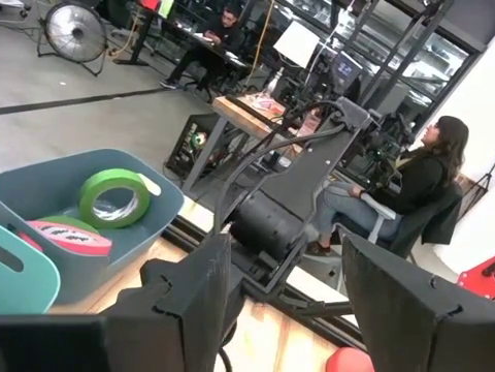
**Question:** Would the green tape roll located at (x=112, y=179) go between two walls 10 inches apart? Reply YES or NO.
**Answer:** YES.

